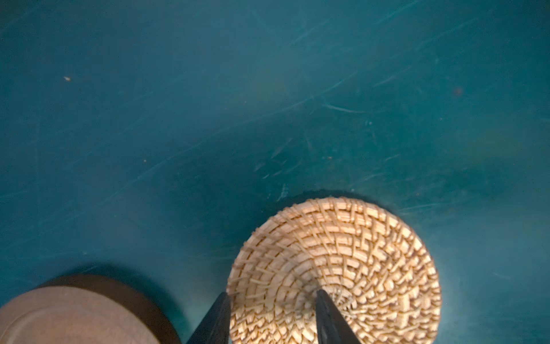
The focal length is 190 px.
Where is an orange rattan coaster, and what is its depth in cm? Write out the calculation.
Location: (341, 262)
Edges: (231, 270), (437, 270)
Apparent size = 437 - 231 = 206 px
Physical size: about 9.4 cm
Depth = focal length * physical size / apparent size = 190 * 9.4 / 206 = 8.7 cm
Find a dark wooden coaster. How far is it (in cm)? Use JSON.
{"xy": [74, 315], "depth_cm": 9.9}
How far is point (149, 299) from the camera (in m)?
0.105
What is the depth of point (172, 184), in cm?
9.5
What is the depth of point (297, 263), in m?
0.090
